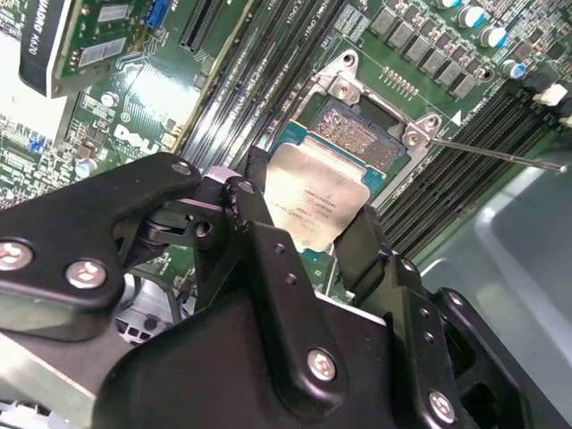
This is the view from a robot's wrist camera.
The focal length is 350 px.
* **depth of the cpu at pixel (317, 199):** 5.6 inches.
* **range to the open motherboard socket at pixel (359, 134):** 7.4 inches.
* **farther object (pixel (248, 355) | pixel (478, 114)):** Pixel (478, 114).
